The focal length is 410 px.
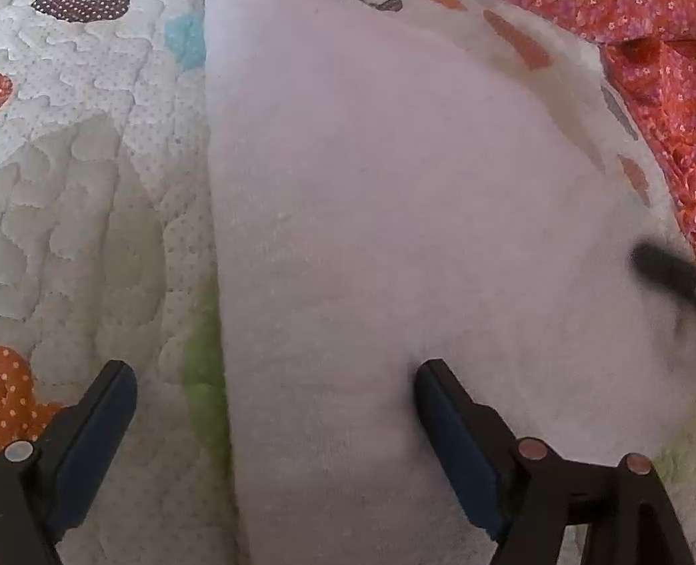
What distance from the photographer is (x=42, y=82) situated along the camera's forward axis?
0.146 metres

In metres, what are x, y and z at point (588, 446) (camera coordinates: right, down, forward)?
(0.096, 0.064, 0.131)

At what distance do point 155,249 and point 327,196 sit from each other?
0.066m

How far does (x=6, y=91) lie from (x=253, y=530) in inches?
8.82

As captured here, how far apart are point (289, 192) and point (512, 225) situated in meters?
0.092

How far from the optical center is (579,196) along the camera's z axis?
18.6 cm

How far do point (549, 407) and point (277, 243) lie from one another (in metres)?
0.111

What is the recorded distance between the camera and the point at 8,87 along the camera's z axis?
0.138 metres

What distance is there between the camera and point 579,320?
15.1 cm

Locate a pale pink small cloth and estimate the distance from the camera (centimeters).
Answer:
(381, 206), 13.7 centimeters

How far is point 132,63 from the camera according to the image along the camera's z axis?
0.556 ft

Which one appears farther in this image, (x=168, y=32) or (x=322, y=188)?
(x=168, y=32)

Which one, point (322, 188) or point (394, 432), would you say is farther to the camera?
point (322, 188)

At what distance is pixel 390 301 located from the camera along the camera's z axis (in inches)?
4.82

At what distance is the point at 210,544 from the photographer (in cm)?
10.3

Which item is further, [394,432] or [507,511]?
[394,432]

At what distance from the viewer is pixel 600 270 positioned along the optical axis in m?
0.167

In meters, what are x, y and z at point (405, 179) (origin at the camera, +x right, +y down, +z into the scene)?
(0.022, -0.037, 0.146)
